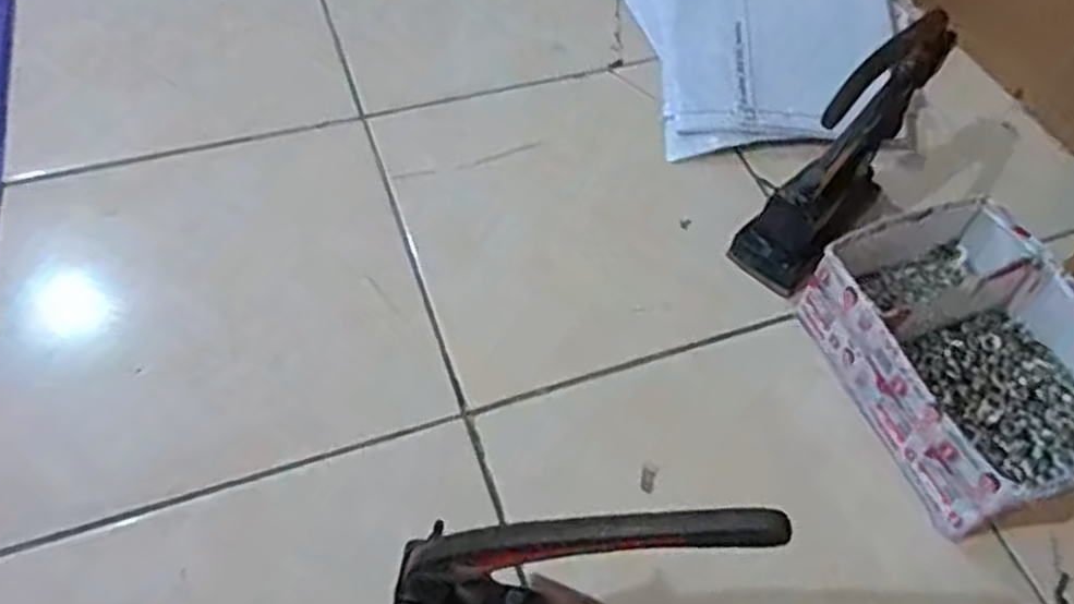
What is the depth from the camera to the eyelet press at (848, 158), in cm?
84.6
